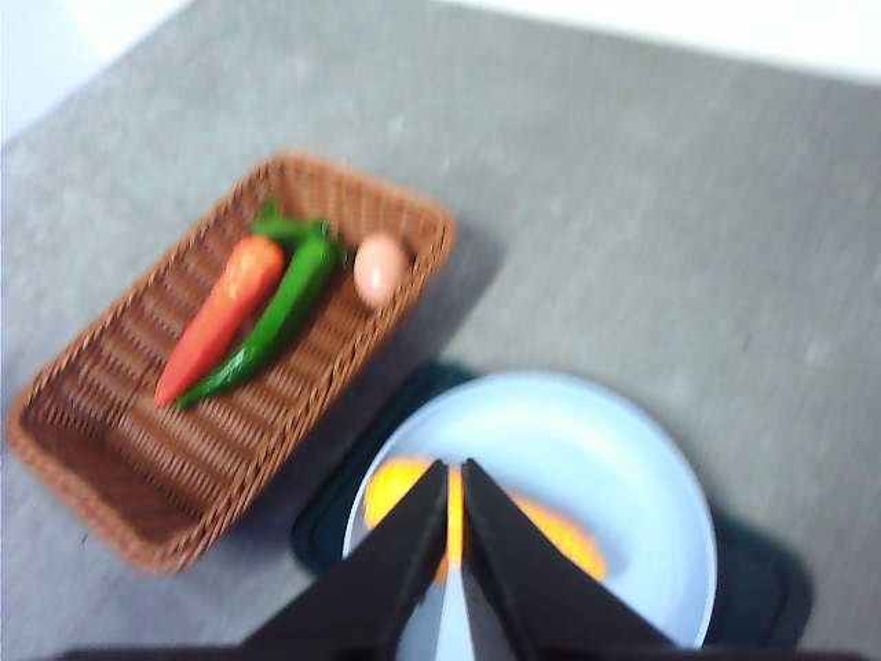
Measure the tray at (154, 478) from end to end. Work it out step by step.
True size ~ 28.8 cm
Edges: (75, 509), (396, 187)
Size in pixels = sqrt((396 - 75)**2 + (509 - 187)**2) = 455 px
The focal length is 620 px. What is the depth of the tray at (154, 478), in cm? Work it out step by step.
Depth = focal length * true size / size in pixels = 620 * 28.8 / 455 = 39.2 cm
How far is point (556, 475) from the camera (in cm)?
38.2
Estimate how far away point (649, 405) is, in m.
0.40
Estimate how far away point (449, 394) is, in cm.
40.0
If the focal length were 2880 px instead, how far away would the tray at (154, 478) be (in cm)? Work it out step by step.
Depth = focal length * true size / size in pixels = 2880 * 28.8 / 455 = 182.3 cm
